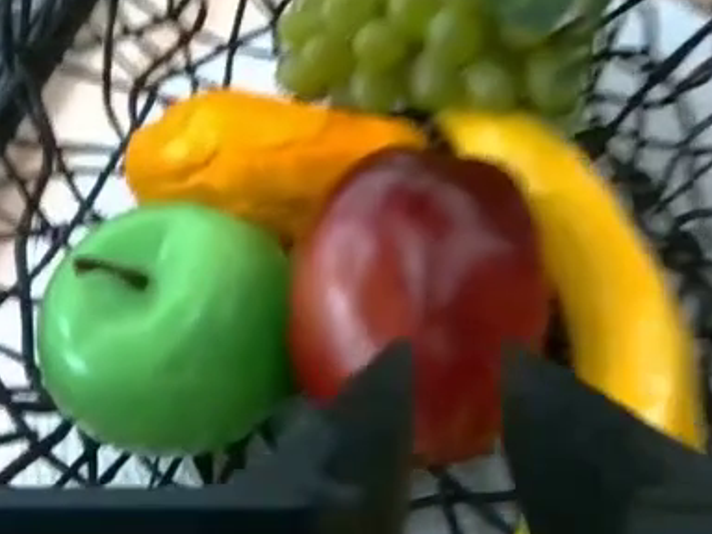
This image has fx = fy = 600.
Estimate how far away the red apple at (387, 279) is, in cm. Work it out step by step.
Actual span ≈ 6.7 cm
Edges: (305, 240), (524, 344)
Span in the image = sqrt((524 - 305)^2 + (344 - 240)^2) = 242 px
Distance from the camera = focal length * actual span / span in the image = 600 * 6.7 / 242 = 16.6 cm
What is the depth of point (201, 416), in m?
0.172
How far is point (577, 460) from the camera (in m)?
0.066
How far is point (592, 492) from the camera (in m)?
0.063
